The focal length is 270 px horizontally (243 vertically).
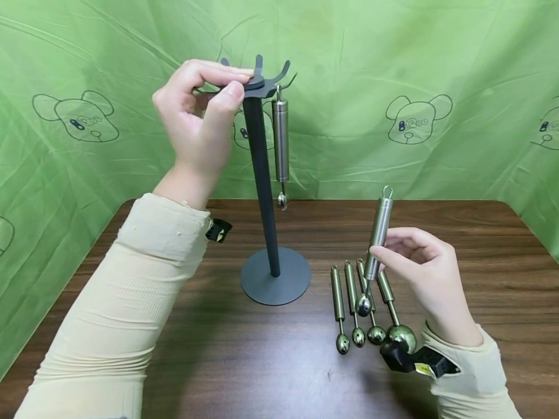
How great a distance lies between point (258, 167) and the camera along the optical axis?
31.7cm

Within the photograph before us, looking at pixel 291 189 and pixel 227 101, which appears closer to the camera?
pixel 227 101

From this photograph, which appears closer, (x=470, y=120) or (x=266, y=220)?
(x=266, y=220)

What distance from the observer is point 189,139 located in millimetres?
226

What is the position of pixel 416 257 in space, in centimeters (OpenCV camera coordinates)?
(16.0, 6.2, 30.6)

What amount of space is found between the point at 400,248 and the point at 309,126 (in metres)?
0.32

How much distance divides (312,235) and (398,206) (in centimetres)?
24.5

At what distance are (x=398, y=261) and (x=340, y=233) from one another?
0.35 metres

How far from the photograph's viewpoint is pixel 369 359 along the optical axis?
427 millimetres

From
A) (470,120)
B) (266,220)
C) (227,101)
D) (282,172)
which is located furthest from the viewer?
(470,120)

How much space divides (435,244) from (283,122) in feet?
0.69

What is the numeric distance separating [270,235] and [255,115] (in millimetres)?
228

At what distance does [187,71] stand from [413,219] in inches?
23.47

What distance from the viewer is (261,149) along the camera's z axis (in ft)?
0.98

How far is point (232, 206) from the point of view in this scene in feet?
2.29

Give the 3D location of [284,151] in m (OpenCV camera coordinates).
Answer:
(0.006, -0.068, 0.290)

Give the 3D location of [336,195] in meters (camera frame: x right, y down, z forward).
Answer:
(0.147, -0.039, 0.693)

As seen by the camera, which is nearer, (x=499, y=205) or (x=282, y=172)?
(x=282, y=172)

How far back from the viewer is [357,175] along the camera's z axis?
633mm

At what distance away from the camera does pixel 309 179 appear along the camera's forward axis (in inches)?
24.77

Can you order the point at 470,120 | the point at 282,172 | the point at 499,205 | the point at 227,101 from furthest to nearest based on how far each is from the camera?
1. the point at 499,205
2. the point at 470,120
3. the point at 282,172
4. the point at 227,101

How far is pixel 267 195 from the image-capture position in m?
0.35

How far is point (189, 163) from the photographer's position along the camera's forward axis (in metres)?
0.24
